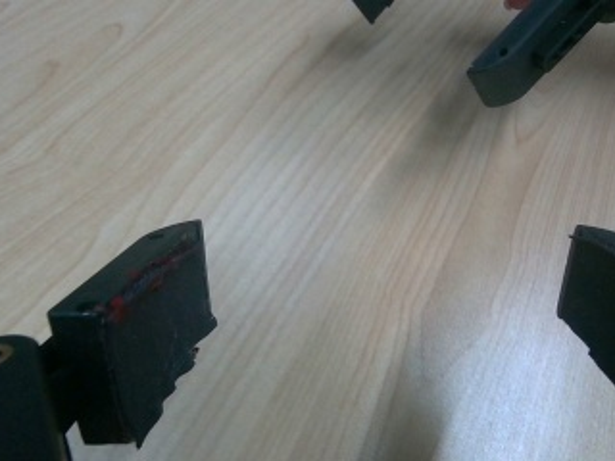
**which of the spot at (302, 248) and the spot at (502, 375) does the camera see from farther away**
Of the spot at (302, 248) and the spot at (502, 375), the camera is farther from the spot at (302, 248).

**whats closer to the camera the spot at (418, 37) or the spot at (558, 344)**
Of the spot at (418, 37) and the spot at (558, 344), nearest the camera position is the spot at (558, 344).

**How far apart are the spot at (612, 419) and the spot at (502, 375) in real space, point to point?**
The real-world distance between the spot at (612, 419) and the spot at (502, 375) is approximately 36mm.

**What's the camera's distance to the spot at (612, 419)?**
The spot at (612, 419) sits 124mm from the camera.

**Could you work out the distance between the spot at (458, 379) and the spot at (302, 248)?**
The real-world distance between the spot at (458, 379) and the spot at (302, 248) is approximately 72mm.

